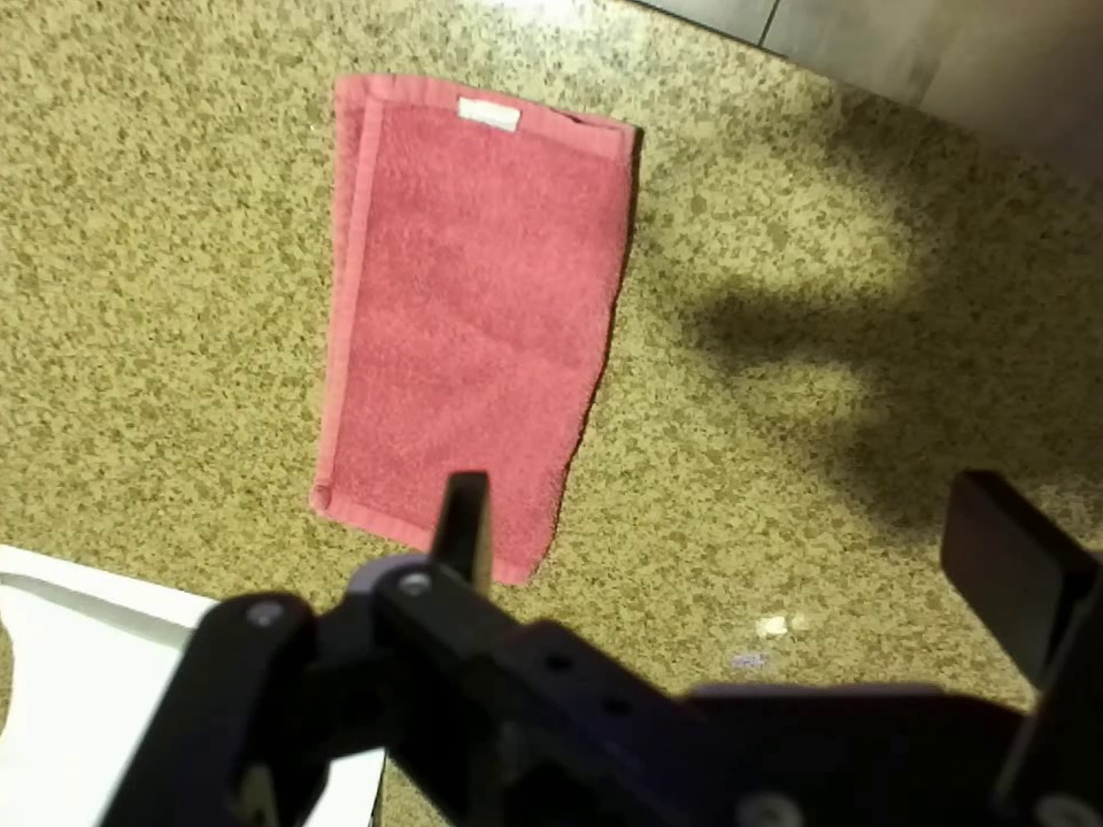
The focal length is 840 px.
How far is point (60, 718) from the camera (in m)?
0.60
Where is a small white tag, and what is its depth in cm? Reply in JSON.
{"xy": [487, 114], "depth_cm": 39.7}
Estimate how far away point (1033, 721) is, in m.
0.08
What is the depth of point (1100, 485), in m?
0.43
